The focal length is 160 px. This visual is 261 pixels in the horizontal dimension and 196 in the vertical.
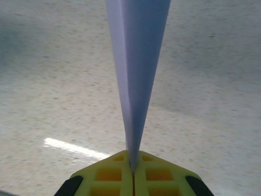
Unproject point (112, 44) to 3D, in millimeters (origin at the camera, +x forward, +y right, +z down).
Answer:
(259, -30, -89)

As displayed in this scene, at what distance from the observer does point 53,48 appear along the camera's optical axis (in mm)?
278

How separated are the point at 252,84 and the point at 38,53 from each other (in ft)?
1.201

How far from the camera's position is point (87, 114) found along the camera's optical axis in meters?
0.275

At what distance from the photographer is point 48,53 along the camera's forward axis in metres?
0.279

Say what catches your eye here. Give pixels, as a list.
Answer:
- slim pointed paper plane [138,61]

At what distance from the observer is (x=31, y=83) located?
28.2cm

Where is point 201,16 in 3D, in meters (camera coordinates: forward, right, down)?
(0.260, 0.115, -0.136)

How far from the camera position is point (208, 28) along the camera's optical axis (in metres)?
0.259

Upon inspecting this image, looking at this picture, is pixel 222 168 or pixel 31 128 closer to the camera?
pixel 222 168

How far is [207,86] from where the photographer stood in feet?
0.855

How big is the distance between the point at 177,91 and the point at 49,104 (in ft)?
0.727

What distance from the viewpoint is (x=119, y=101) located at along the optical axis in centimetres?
27.1

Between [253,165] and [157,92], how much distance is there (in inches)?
7.74

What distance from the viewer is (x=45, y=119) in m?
0.281

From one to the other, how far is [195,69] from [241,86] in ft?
0.258

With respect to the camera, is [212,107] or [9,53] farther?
[9,53]
